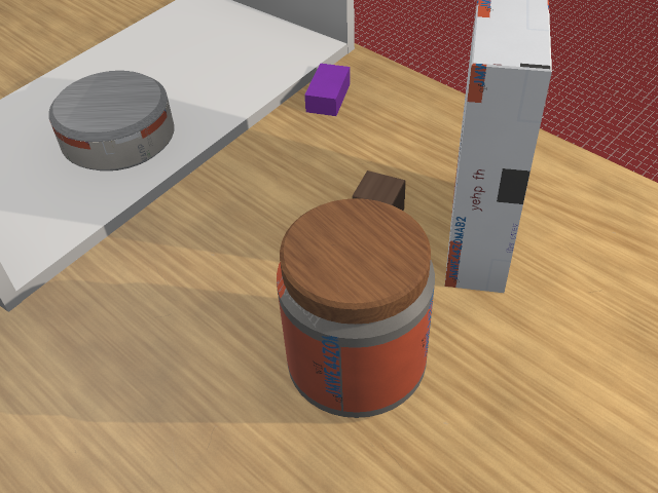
**How far does the jar at (356, 305) lie from the point of view of this shot? Answer in centimetres.**
33.1 centimeters

**For the log: distance between the jar at (356, 305) and the block at (327, 89)? Answer in centimetres.**
29.9 centimeters

**Where along the depth axis is the spot at (211, 279), counting from the camera? Answer in centimetres.**
47.5 centimeters

**How far away from the viewer does the box at (498, 139) sit? Answer in centimetres.**
37.2 centimeters

**What's the distance to the block at (327, 89) from the camera position? Answer in centimetres.**
58.7 centimeters

**Can you tell how far the spot at (24, 183) is from the camera? Answer in centimetres.**
53.2 centimeters

